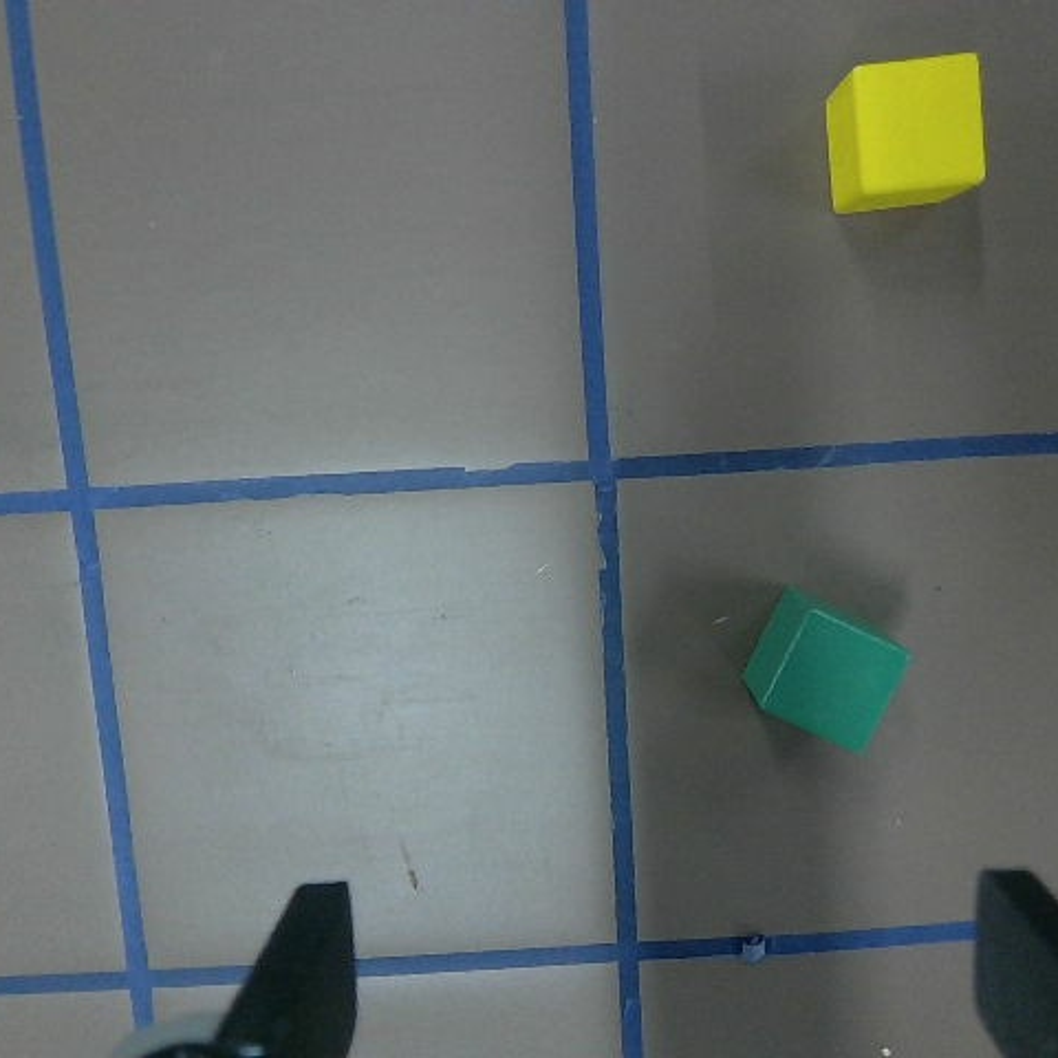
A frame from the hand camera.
lens-to-green cube at pixel x=825, y=668 distance (meters):
0.433
lens-to-yellow cube at pixel x=907, y=133 distance (meters):
0.405
point-to-point distance the green cube at pixel x=825, y=668–the yellow cube at pixel x=907, y=133 (meters):
0.220
the green cube at pixel x=825, y=668 physical width (meters):
0.064
